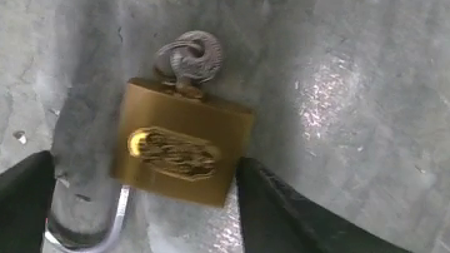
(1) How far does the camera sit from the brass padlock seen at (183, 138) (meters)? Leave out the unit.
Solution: 0.138
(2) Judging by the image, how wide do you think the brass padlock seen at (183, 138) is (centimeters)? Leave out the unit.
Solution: 3.6
